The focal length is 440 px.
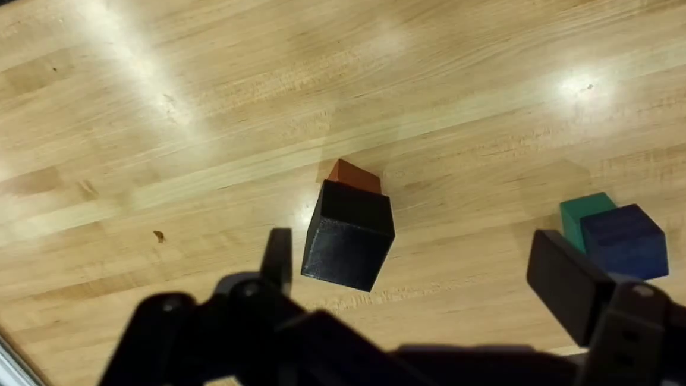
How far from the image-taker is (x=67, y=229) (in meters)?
0.524

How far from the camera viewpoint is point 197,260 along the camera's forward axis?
21.12 inches

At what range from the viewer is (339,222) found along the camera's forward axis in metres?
0.364

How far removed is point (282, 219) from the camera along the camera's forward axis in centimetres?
50.3

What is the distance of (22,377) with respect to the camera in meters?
0.623

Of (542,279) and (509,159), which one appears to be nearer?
(542,279)

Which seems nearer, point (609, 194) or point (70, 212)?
point (609, 194)

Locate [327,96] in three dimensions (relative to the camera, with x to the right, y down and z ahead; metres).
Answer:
(-0.016, -0.096, 0.433)

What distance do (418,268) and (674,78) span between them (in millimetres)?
313

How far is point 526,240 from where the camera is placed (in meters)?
0.501

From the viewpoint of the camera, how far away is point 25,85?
17.25 inches

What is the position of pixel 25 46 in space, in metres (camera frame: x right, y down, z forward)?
(-0.309, -0.143, 0.419)

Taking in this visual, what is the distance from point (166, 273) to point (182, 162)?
16.4 cm

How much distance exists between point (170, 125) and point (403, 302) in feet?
1.135

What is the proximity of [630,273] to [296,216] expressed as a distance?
0.331 meters

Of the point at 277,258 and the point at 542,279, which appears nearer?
the point at 277,258

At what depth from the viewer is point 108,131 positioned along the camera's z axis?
1.506 ft
